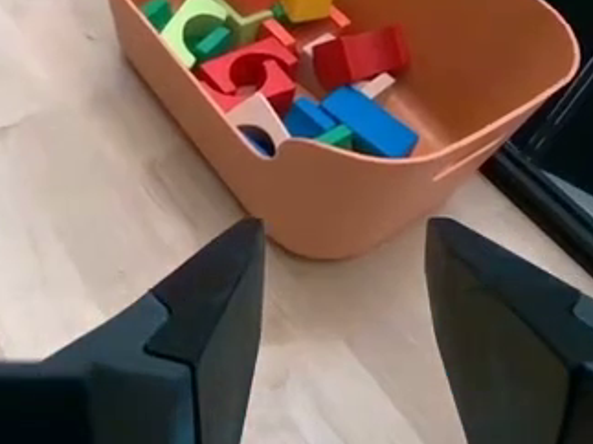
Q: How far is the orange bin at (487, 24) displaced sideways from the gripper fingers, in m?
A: Right: 0.109 meters.
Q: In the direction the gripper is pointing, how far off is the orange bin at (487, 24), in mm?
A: 265 millimeters.
